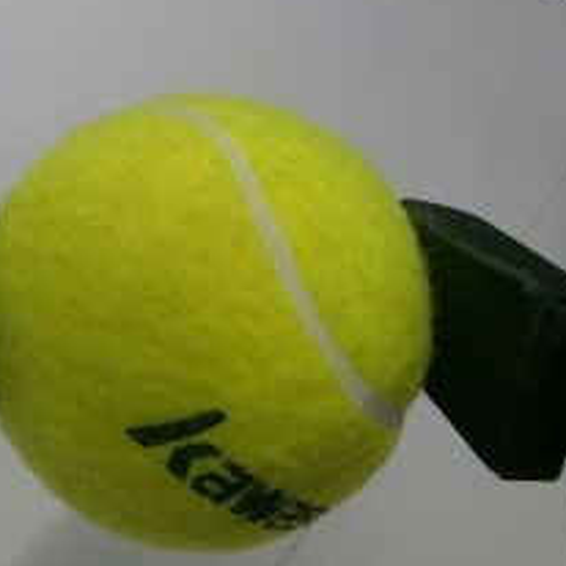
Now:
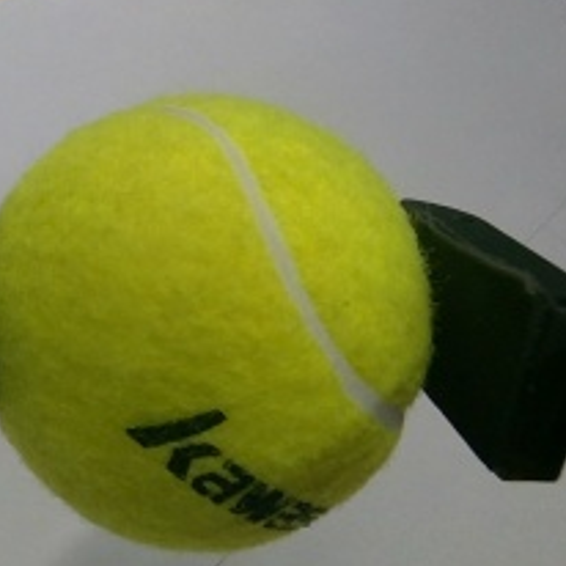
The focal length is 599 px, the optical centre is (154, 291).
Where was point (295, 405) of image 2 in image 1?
moved
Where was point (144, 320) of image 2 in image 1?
moved
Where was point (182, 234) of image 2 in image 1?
moved
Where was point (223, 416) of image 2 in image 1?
moved
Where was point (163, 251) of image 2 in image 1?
moved
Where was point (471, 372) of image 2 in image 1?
on the gripper
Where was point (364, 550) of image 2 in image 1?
out of view
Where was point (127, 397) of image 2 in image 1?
moved
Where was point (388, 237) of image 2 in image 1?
on the gripper
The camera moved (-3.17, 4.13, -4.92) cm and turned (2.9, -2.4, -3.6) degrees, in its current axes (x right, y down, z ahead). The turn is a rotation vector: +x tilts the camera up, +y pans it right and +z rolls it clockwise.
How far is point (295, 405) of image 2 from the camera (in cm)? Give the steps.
In image 1: it moved, so can't triangulate
Depth by eye: about 7.5 cm
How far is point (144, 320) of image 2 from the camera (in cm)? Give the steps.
In image 1: it moved, so can't triangulate
Depth by eye: about 7.4 cm
